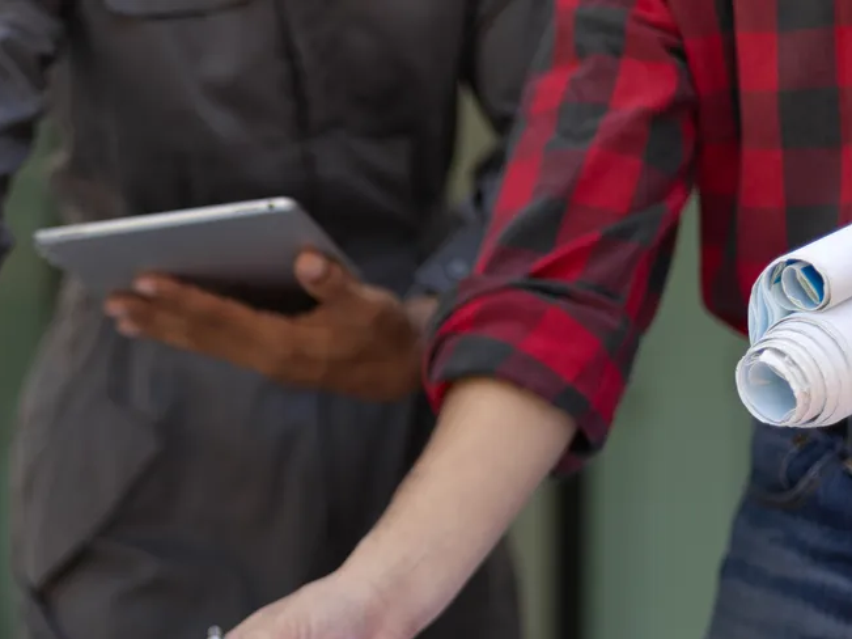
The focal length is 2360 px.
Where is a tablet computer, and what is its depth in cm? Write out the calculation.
Location: (199, 250)
Opposite edges: (35, 244), (343, 253)
Apparent size = √((343 − 35)² + (253 − 244)²) = 308 px
True size ≈ 24.2 cm
Depth = focal length × true size ÷ apparent size = 2360 × 24.2 ÷ 308 = 185.4 cm
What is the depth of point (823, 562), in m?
1.64
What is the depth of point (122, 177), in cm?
207.7
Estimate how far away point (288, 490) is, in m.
2.10
